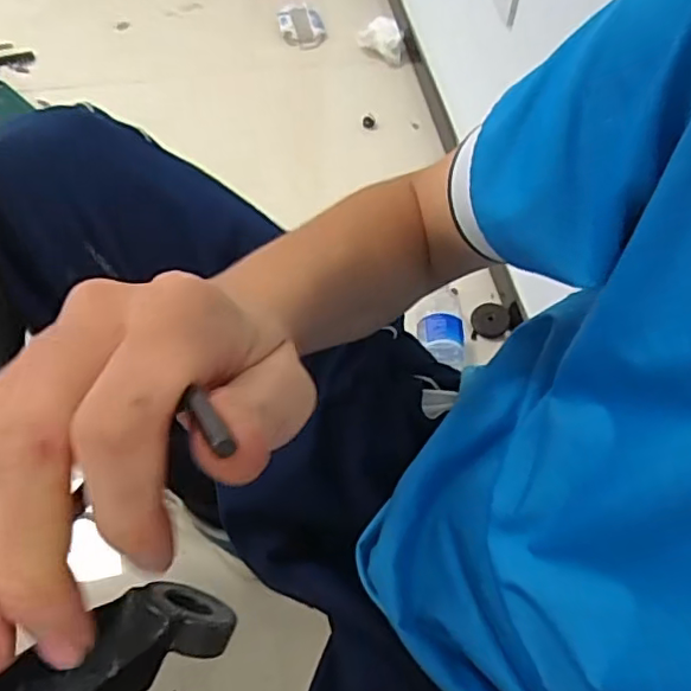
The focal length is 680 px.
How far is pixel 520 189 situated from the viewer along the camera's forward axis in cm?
32.4

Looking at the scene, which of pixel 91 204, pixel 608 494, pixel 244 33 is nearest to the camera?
pixel 608 494

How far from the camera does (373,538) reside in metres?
0.435

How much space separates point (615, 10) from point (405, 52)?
3.464ft

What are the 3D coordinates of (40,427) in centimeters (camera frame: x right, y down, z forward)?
(-6.3, 1.7, 14.5)

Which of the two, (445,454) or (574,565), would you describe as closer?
(574,565)

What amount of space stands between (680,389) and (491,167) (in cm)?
13.9

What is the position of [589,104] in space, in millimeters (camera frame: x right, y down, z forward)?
(105, -103, 294)

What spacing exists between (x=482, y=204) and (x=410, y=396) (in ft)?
0.528

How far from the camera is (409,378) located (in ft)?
1.538

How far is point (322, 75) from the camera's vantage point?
1.250 m

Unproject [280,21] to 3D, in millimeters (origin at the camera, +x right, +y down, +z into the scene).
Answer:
(-117, -586, 1276)

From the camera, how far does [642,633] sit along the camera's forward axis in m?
0.307

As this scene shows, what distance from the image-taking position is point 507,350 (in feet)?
1.544

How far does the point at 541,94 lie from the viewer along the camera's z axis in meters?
0.321

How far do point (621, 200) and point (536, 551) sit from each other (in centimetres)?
19.1

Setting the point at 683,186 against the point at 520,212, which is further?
the point at 520,212

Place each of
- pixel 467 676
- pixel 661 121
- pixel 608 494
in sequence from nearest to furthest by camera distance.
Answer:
pixel 661 121
pixel 608 494
pixel 467 676

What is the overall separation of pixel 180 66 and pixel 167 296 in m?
1.253

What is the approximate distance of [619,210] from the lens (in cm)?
29.2

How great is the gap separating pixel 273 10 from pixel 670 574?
1357mm

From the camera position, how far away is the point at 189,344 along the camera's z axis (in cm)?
15.9

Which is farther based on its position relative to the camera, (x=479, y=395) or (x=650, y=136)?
(x=479, y=395)
